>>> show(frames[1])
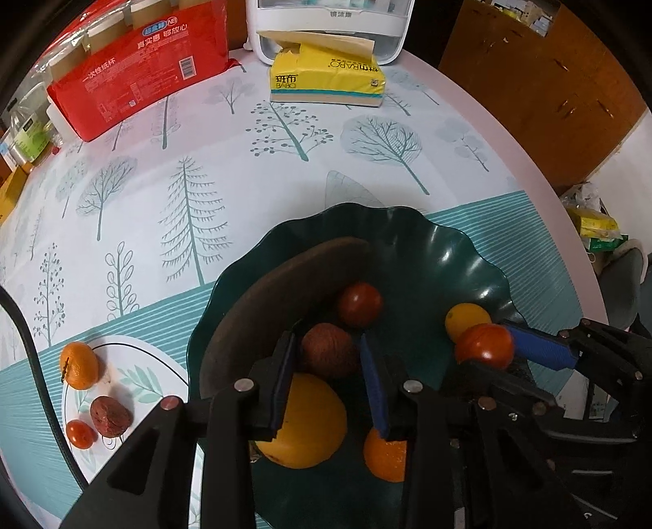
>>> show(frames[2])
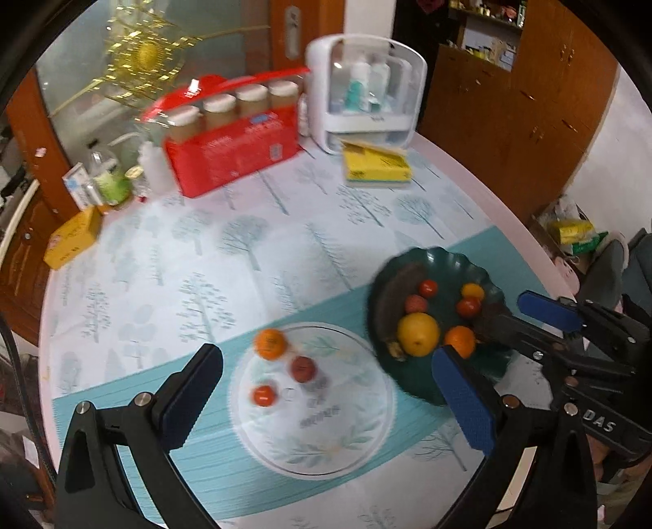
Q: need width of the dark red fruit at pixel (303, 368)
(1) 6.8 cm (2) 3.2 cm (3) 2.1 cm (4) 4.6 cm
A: 2
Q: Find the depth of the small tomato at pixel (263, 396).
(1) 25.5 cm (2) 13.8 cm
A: 1
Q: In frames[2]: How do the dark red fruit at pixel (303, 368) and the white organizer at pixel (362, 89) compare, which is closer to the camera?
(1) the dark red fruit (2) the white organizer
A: 1
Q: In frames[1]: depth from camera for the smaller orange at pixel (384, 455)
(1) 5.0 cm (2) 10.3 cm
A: 2
